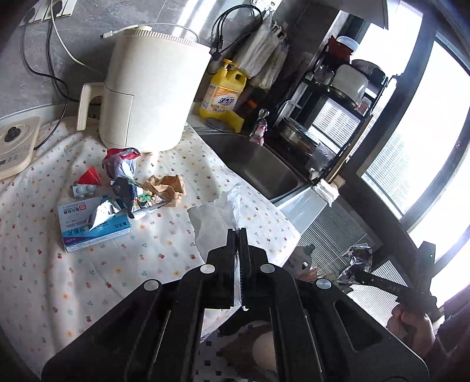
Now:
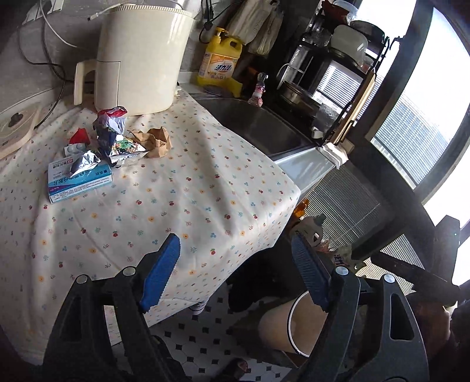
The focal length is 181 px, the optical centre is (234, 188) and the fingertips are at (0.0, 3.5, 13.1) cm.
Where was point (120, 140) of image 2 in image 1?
[141, 194]
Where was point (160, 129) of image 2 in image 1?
[175, 178]
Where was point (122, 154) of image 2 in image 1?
[143, 208]
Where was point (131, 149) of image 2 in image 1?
[150, 201]
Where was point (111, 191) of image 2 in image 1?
[131, 242]
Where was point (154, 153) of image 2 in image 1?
[171, 203]
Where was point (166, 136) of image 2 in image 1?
[182, 186]
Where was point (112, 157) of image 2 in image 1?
[134, 213]
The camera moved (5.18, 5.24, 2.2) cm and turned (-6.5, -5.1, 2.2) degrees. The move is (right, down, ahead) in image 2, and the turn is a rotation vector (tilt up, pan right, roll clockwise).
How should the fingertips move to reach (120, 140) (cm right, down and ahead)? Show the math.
In image 1: (141, 194)
Lens distortion: too large to triangulate
Estimated depth ~ 20.6 cm
Right of the camera ~ -15.6 cm
Down from the camera ~ -6.5 cm
From the fingertips = (right, down, depth) - fingertips = (-15.6, -6.5, 20.6) - (0.0, 3.5, 13.1) = (-15.6, -10.0, 7.5) cm
Between the fingers? no
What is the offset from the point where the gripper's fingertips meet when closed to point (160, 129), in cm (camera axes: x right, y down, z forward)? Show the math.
In image 1: (175, 178)
Lens distortion: too large to triangulate
Estimated depth ~ 27.4 cm
Right of the camera ~ -12.5 cm
Down from the camera ~ -9.8 cm
From the fingertips = (right, down, depth) - fingertips = (-12.5, -9.8, 27.4) - (0.0, 3.5, 13.1) = (-12.5, -13.3, 14.3) cm
Between the fingers? no
